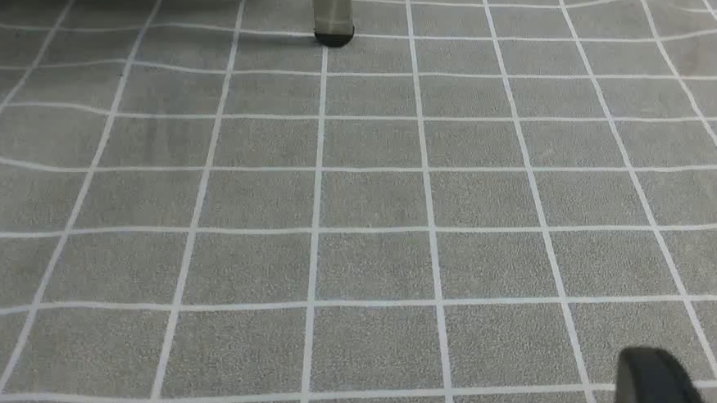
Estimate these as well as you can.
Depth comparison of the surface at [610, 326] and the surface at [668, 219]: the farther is the surface at [668, 219].
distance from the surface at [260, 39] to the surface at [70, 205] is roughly 153 mm
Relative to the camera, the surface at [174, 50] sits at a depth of 417 mm.
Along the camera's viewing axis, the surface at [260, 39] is 428 mm out.
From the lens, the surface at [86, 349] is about 270 mm away.
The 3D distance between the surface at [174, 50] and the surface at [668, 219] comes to 271 mm.
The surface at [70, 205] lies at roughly 325 mm from the camera.
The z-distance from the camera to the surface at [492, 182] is 337 mm.
